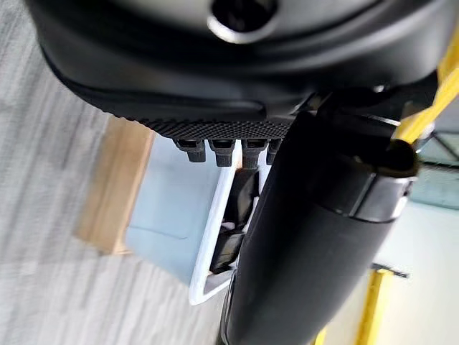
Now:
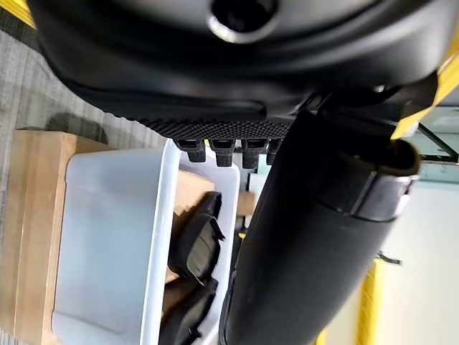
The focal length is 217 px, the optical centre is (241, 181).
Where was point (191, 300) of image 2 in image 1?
[232, 228]
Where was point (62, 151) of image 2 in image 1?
hidden
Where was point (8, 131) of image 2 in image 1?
hidden
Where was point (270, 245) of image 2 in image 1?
on the gripper
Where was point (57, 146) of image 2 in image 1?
hidden
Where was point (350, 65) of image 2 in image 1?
on the gripper
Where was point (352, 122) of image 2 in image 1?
on the gripper
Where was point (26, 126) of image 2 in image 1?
hidden
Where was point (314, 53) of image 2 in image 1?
on the gripper
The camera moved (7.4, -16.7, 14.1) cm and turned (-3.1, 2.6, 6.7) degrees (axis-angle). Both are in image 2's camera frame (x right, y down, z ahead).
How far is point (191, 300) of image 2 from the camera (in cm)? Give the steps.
Same point in image 1: (232, 228)
Lens distortion: small
With the camera's turn undone = (232, 228) rotated by (3.1, -2.6, -6.7) degrees = (227, 217)
Disparity in y = 217 - 300 = -83 px
Pixels from centre = 217 - 181 = 36 px
Depth = (focal length * move down - pixels from centre * move ahead) / disparity = (217 * (-16.7) - 36 * 14.1) / (-83) = (-3623.9 - 507.6) / (-83) = -4131.5 / (-83) = 49.8 cm
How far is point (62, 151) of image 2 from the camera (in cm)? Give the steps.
Same point in image 1: hidden, so can't triangulate
Estimated depth: about 50.1 cm
